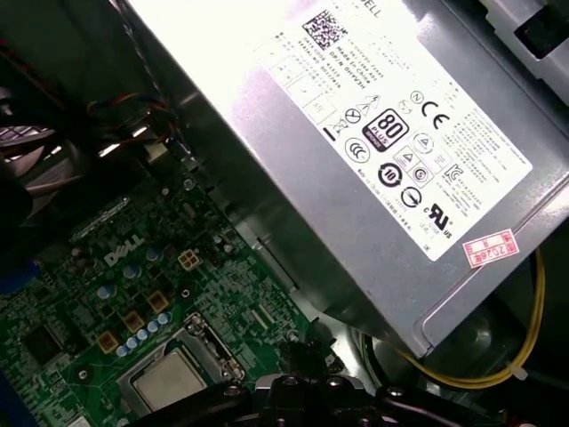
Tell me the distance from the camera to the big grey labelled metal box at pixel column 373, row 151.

0.097 m from the camera.

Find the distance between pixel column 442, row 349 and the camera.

Somewhere near 0.241 m.

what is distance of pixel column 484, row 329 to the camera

Roughly 0.246 m.

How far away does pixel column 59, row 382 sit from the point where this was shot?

It's about 0.207 m away.

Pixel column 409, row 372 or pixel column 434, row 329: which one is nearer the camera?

Pixel column 434, row 329 is nearer the lens.

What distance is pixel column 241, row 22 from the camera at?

Depth: 0.101 m.

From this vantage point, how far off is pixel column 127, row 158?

0.200 m.

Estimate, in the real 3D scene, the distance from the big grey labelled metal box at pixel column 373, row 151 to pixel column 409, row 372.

Somewhere around 0.194 m.

